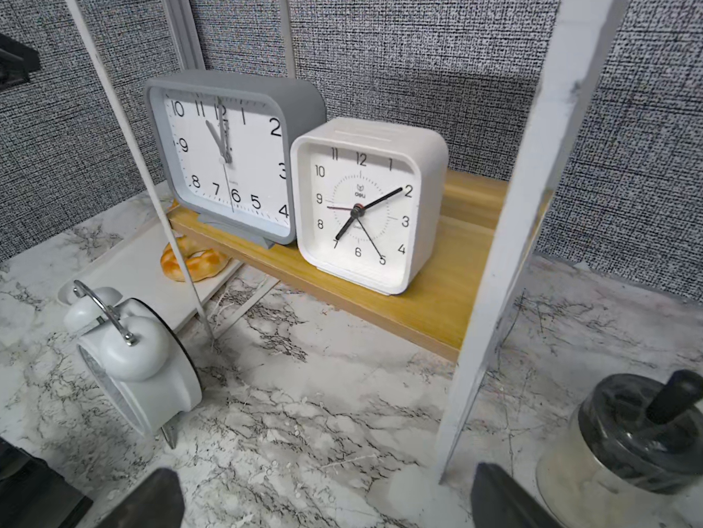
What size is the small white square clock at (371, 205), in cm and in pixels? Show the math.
Actual span: about 9.1 cm
Opposite edges: (294, 195), (438, 215)
Span in pixels = sqrt((438 - 294)^2 + (215 - 195)^2) = 145 px
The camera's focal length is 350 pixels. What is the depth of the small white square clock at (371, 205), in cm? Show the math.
Distance = focal length * actual span / span in pixels = 350 * 9.1 / 145 = 22.0 cm
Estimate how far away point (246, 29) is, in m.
0.685
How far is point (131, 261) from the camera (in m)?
0.569
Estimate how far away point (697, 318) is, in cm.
40.3
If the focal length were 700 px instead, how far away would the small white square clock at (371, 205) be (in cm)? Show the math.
Distance = focal length * actual span / span in pixels = 700 * 9.1 / 145 = 43.9 cm
